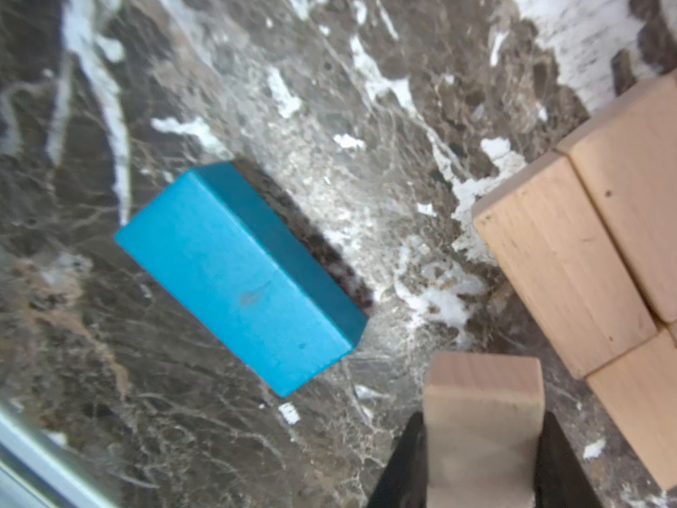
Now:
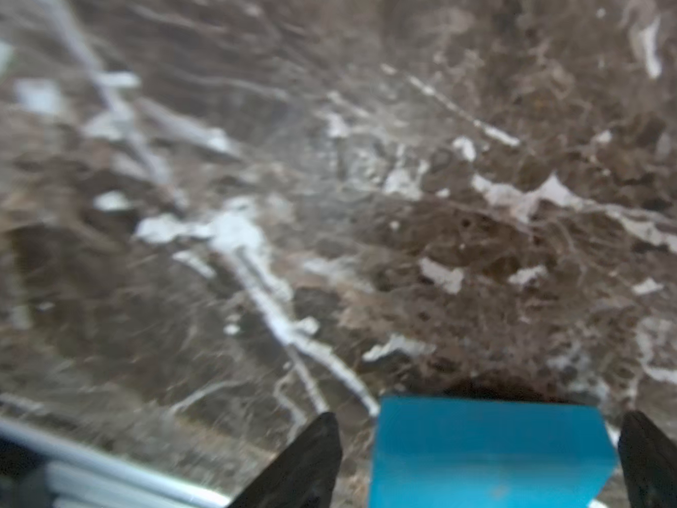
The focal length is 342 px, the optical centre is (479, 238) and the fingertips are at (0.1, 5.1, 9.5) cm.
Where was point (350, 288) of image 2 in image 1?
[187, 45]
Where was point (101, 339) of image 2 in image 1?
out of view
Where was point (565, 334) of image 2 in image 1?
[351, 213]
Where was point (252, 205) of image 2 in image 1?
out of view
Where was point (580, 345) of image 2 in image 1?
[357, 230]
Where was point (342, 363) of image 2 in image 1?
[120, 113]
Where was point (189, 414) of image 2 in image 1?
out of view
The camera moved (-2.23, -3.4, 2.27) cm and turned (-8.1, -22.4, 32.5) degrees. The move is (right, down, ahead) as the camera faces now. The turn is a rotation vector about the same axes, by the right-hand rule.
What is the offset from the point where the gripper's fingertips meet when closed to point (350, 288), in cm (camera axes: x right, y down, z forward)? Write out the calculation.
Same point in image 1: (187, 45)
Lens distortion: small, but non-square pixels can throw off triangulation
Depth by eye ≈ 8.6 cm
Right of the camera = (x - centre x) × depth / focal length = (350 - 479) × 8.6 / 342 = -3.2 cm
Down from the camera = (y - centre y) × depth / focal length = (288 - 238) × 8.6 / 342 = 1.3 cm
From the fingertips = (right, down, depth) - fingertips = (-3.2, 1.3, 8.6) - (0.1, 5.1, 9.5) = (-3.3, -3.8, -0.9) cm
Between the fingers? no
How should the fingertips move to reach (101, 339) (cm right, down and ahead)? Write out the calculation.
Same point in image 1: out of view, so can't triangulate
Depth by eye ≈ 10.3 cm
Right of the camera ≈ -11.4 cm
Down from the camera ≈ 2.8 cm
From the fingertips = (right, down, depth) - fingertips = (-11.4, 2.8, 10.3) - (0.1, 5.1, 9.5) = (-11.5, -2.3, 0.8) cm
Between the fingers? no
